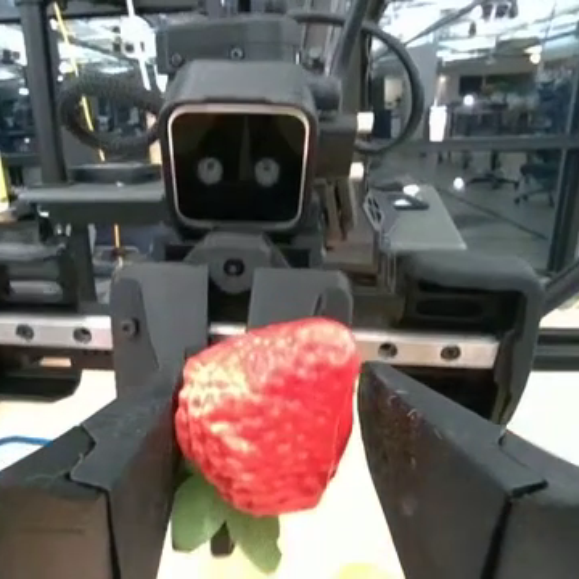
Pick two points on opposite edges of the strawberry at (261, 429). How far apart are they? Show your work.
Real size: about 3.4 cm
Opposite edges: (249, 513), (277, 322)
Size in the image = sqrt((277 - 249)^2 + (513 - 322)^2) = 193 px
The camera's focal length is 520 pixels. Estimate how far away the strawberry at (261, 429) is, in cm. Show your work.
Depth = focal length * real size / size in the image = 520 * 3.4 / 193 = 9.2 cm
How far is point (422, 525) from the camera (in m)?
0.078
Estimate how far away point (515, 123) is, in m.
3.201
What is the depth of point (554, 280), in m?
0.528
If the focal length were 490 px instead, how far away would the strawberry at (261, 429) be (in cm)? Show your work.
Depth = focal length * real size / size in the image = 490 * 3.4 / 193 = 8.6 cm
